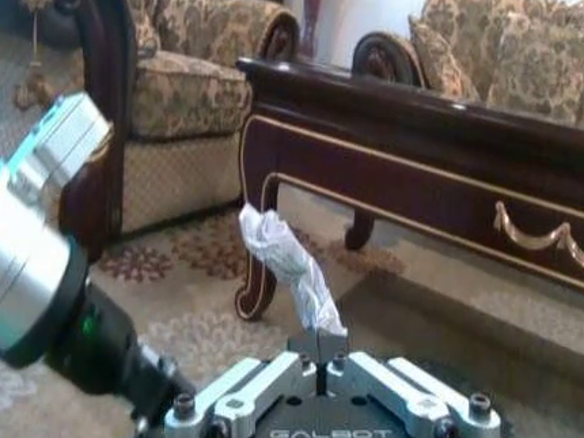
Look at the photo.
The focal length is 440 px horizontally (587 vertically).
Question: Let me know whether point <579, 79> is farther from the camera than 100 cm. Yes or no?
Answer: yes

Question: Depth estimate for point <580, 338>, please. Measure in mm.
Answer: The depth is 1411 mm.

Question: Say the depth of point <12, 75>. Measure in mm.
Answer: Maybe 1272 mm.

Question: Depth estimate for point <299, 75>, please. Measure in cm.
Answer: I'd estimate 96.3 cm.

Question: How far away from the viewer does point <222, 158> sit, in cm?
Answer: 169.1 cm from the camera.

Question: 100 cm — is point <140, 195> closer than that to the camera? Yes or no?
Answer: no

